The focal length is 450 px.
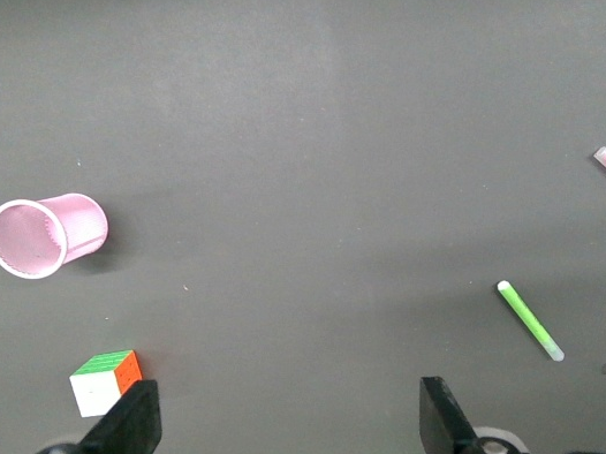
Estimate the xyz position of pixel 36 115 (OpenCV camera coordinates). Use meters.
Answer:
(-0.336, -0.140, 0.575)

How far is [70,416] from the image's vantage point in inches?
25.85

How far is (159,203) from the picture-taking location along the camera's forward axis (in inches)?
22.92

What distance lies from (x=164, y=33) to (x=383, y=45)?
260 mm

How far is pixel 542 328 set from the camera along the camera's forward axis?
55.3cm

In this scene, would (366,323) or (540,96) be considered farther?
(366,323)

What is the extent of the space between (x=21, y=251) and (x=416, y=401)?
532 mm

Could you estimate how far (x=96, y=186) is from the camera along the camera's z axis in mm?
585

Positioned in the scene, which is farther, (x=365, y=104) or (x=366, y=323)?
(x=366, y=323)

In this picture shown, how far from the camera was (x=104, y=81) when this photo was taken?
0.56 m

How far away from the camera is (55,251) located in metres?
0.56

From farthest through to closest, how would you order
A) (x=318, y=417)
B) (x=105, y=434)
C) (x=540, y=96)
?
(x=318, y=417)
(x=540, y=96)
(x=105, y=434)

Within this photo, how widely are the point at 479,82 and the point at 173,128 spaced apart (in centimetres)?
37.3

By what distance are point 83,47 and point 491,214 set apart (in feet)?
1.77

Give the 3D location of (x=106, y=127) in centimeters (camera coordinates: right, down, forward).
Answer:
(-24.6, -12.5, 56.9)

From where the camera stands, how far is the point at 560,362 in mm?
571

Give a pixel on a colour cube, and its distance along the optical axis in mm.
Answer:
(103,383), 572 mm

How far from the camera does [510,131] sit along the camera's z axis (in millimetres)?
524

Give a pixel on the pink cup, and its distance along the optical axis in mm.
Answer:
(45, 235), 556 mm
